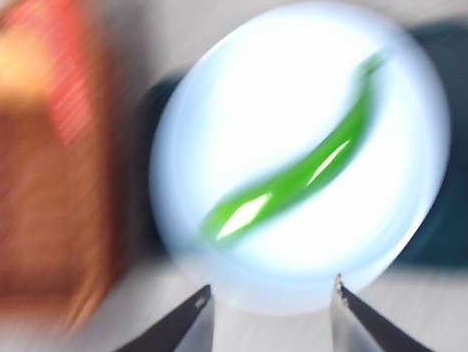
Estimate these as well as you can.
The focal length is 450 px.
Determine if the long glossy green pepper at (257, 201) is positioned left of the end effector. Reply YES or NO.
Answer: YES
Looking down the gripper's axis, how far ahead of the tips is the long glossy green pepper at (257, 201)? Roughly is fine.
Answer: 7 in
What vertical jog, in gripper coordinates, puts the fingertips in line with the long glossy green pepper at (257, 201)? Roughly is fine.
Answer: down 1 in
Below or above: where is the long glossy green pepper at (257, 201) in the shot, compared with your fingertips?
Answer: above
